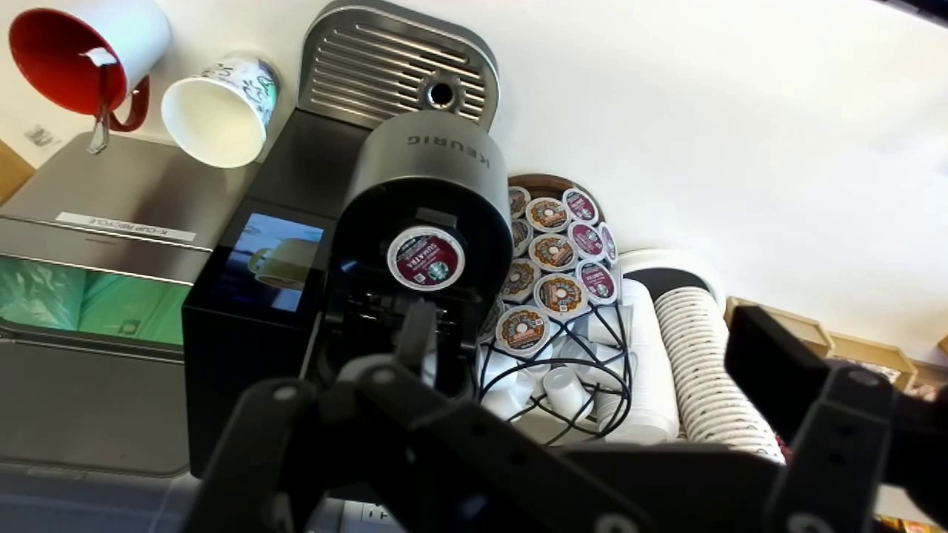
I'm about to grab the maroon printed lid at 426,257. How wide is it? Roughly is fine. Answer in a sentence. The true width of the maroon printed lid at 426,257 is 2 inches.
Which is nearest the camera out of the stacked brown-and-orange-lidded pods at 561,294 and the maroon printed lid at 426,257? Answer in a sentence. Weighing the stacked brown-and-orange-lidded pods at 561,294 against the maroon printed lid at 426,257 for camera distance, the nearer is the maroon printed lid.
